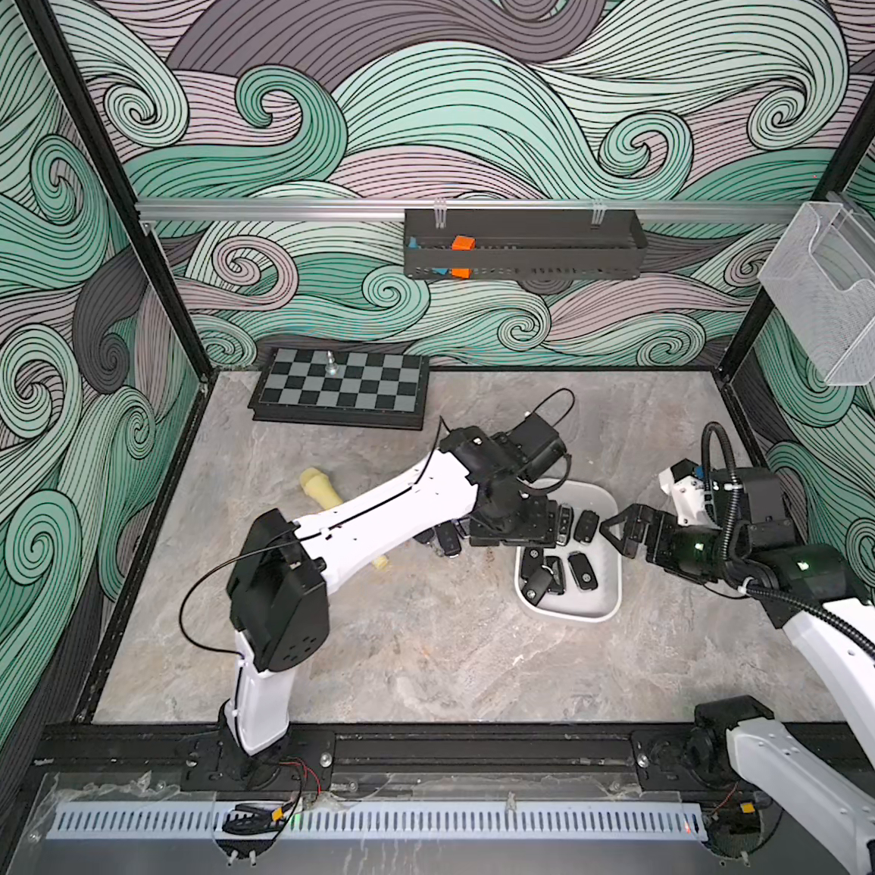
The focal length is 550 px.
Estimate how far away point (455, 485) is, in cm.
54.5
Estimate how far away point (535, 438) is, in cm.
63.9
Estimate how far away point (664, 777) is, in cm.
73.5
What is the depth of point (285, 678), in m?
0.57
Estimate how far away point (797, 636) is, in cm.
49.9
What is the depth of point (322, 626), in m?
0.49
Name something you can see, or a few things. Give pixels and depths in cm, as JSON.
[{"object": "white slotted cable duct", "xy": [691, 820], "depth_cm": 71.1}, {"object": "black grey chessboard", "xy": [335, 388], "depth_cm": 115.4}]
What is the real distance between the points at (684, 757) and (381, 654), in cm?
44.4
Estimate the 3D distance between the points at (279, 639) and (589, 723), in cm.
54.6
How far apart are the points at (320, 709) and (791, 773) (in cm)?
58.5
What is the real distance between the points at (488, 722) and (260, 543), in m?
0.50
